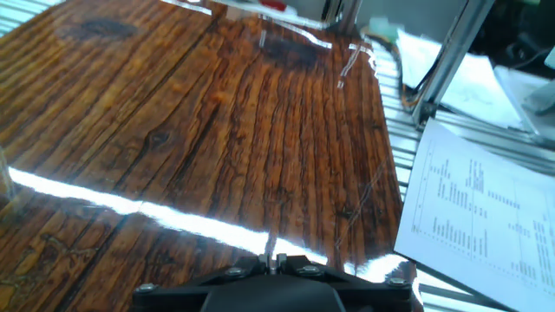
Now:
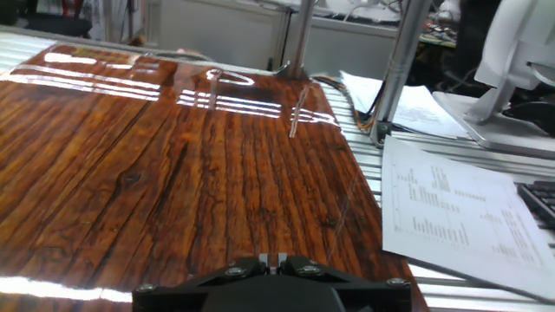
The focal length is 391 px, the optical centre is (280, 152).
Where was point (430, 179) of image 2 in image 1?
[465, 175]
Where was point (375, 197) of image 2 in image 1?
[401, 188]
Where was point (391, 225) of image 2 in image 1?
[409, 224]
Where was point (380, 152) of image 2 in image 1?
[418, 136]
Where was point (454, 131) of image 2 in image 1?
[507, 118]
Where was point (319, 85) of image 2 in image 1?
[370, 46]
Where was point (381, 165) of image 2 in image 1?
[415, 152]
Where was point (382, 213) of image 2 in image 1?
[403, 208]
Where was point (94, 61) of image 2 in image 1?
out of view
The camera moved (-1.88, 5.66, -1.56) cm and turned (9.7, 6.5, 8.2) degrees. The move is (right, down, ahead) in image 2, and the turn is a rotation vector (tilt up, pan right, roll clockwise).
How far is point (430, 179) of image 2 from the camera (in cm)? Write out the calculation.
Match in image 1: (465, 175)
Lens distortion: small
Corrected for the turn = (465, 175) rotated by (-9.7, -6.5, -8.2) degrees = (422, 217)
Shift in y = 217 - 179 = 38 px
Pixels from centre = 217 - 152 = 65 px
Depth = (focal length × move down - pixels from centre × move ahead) / shift = (391 × 5.66 - 65 × (-1.56)) / 38 = (2213.06 - (-101.4)) / 38 = 2314.46 / 38 = 60.9 cm
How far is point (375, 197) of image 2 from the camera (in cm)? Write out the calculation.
Match in image 1: (401, 188)
Lens distortion: small
Corrected for the turn = (401, 188) rotated by (-9.7, -6.5, -8.2) degrees = (365, 240)
Shift in y = 240 - 197 = 43 px
Pixels from centre = 240 - 152 = 88 px
Depth = (focal length × move down - pixels from centre × move ahead) / shift = (391 × 5.66 - 88 × (-1.56)) / 43 = (2213.06 - (-137.28)) / 43 = 2350.34 / 43 = 54.7 cm
